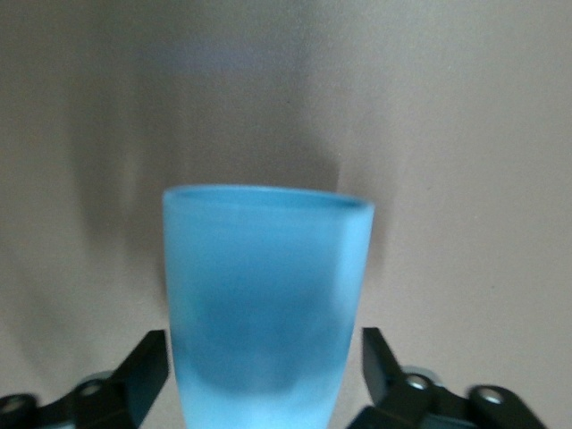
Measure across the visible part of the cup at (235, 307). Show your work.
Real size: about 7.2 cm
Opposite edges: (169, 307), (357, 307)
Size in pixels = 357 - 169 = 188 px
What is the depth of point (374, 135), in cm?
16.2
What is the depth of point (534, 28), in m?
0.159
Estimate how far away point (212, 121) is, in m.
0.155
